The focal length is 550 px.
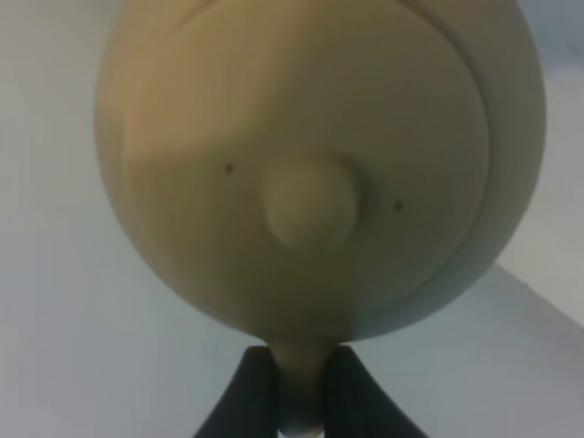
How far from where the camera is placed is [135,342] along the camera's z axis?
35.4cm

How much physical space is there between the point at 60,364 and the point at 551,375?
1.043 feet

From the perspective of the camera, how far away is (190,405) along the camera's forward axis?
37.1 cm

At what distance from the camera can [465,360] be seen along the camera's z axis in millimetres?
368

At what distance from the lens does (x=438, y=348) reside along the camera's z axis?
0.364m

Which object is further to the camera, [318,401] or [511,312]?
[511,312]

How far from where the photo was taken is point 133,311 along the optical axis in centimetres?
34.5

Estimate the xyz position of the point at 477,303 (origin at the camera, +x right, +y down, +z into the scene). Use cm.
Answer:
(12.0, 5.6, 36.1)

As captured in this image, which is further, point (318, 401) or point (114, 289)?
point (114, 289)

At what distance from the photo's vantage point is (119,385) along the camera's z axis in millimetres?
360

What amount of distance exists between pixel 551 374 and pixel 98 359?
29.7cm

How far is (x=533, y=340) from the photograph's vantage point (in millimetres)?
369

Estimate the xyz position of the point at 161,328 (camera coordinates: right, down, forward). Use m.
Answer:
(-0.082, 0.071, 0.353)

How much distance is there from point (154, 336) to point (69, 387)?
6.1 centimetres

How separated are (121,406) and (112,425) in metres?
0.016

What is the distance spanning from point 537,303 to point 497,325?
0.028 m

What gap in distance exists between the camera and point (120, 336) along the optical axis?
1.150 feet

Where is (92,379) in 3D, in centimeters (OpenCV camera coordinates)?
(-12.6, 10.3, 35.5)

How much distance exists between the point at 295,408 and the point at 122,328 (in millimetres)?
265

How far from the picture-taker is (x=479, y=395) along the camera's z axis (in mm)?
371
